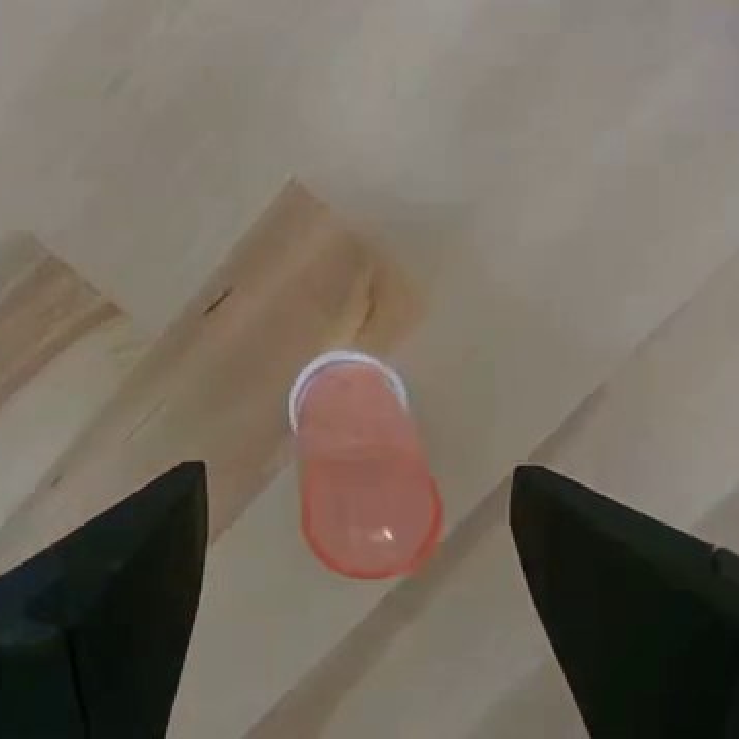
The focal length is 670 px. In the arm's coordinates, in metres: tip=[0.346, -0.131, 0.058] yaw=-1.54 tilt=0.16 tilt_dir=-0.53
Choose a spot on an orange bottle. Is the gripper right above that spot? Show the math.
Orange bottle: at (372, 510)
Where the gripper would land: (364, 491)
Offset right in the picture ≈ 0.000 m
Offset up in the picture ≈ 0.001 m
Picture right, in the arm's axes = (cos(yaw), sin(yaw)) = (cos(-1.54), sin(-1.54)) = (0.031, -1.000)
Picture up, in the arm's axes = (-sin(yaw), cos(yaw)) = (1.000, 0.031)
Move = offset right * picture right + offset up * picture up = 0.000 * (0.031, -1.000) + 0.001 * (1.000, 0.031) = (0.001, 0.000) m
Target = tip + move = (0.346, -0.131) + (0.001, 0.000) = (0.347, -0.131) m
Distance to move = sqrt(0.001^2 + 0.000^2) = 0.001 m
Lined up (within 0.02 m)? 0.001 < 0.02, so yes
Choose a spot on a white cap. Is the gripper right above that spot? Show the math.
White cap: at (335, 358)
Where the gripper would land: (364, 491)
Offset right in the picture ≈ 0.002 m
Offset up in the picture ≈ 0.012 m
Picture right, in the arm's axes = (cos(yaw), sin(yaw)) = (cos(-1.54), sin(-1.54)) = (0.031, -1.000)
Picture up, in the arm's axes = (-sin(yaw), cos(yaw)) = (1.000, 0.031)
Move = offset right * picture right + offset up * picture up = 0.002 * (0.031, -1.000) + 0.012 * (1.000, 0.031) = (0.012, -0.002) m
Target = tip + move = (0.346, -0.131) + (0.012, -0.002) = (0.358, -0.133) m
Distance to move = sqrt(0.012^2 + (-0.002)^2) = 0.012 m
Lined up (within 0.02 m)? 0.012 < 0.02, so yes
